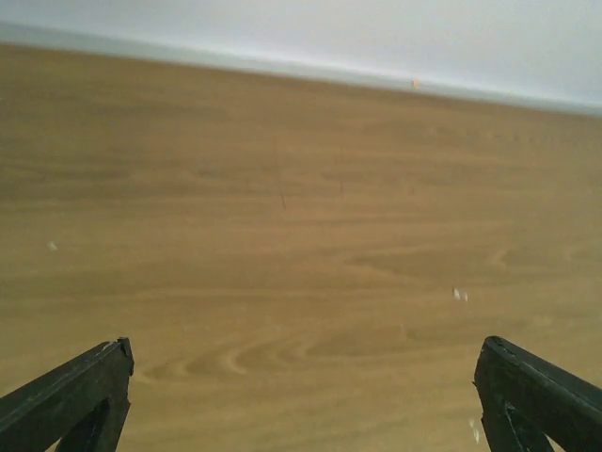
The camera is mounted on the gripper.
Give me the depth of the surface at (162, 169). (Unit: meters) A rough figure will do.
About 0.32 m.
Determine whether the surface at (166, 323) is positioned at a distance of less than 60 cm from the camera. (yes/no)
Yes.
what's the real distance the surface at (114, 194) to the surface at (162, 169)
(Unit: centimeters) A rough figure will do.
About 4 cm.
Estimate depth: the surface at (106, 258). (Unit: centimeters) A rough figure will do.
About 28 cm.
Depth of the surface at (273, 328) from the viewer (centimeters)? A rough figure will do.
About 30 cm.
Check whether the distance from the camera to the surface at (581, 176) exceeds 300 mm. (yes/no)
Yes.
